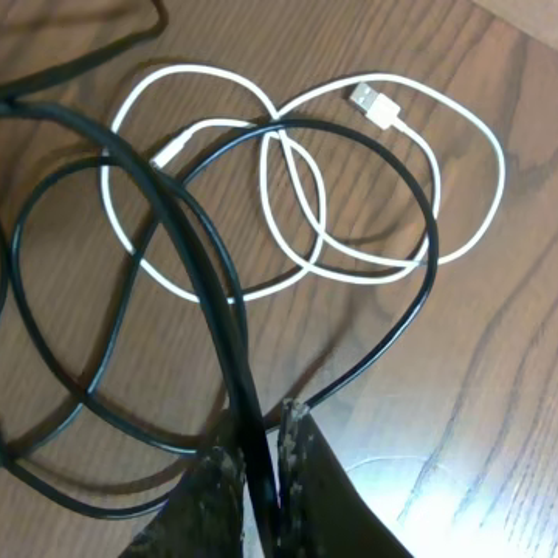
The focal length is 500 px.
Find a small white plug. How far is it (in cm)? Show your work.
Position in the image: (371, 101)
Edges: (355, 90), (394, 120)
Apparent size = √((394 - 355)² + (120 - 90)²) = 49 px
Physical size ≈ 2.6 cm
Depth = focal length × physical size / apparent size = 500 × 2.6 / 49 = 26.5 cm
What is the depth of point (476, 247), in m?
0.271
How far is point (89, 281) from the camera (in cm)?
24.0
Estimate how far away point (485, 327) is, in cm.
26.7
